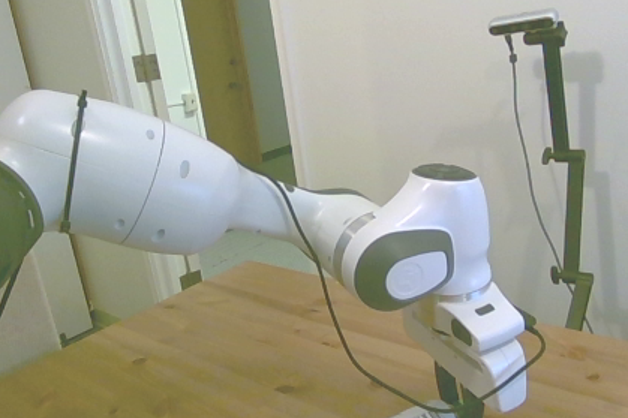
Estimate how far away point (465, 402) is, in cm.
69.6
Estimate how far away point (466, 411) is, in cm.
69.8
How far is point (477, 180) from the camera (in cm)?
60.6
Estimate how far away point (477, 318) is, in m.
0.615
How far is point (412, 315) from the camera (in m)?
0.750
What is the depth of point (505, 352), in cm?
60.9
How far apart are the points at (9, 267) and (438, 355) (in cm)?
49.3
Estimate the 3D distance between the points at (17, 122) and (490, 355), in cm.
47.7
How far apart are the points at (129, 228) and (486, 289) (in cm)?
37.6
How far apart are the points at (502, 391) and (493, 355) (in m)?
0.038
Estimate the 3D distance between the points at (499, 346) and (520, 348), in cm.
2.3
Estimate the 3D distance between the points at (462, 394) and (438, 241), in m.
0.230
